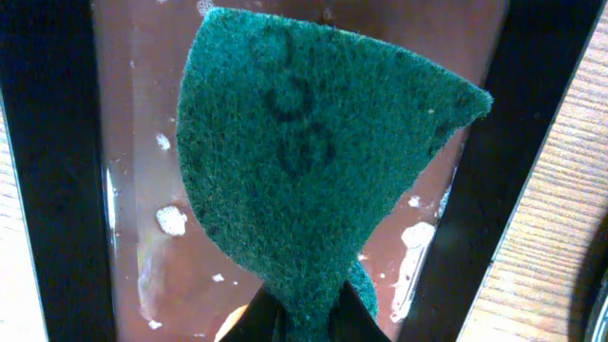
| the spot at pixel 28,77 depth value | 0.11 metres |
| greater camera distance (the spot at pixel 459,262, the spot at pixel 297,236) | the spot at pixel 459,262 |
| closest to lens, the spot at pixel 347,275 or the spot at pixel 457,158 | the spot at pixel 347,275 |
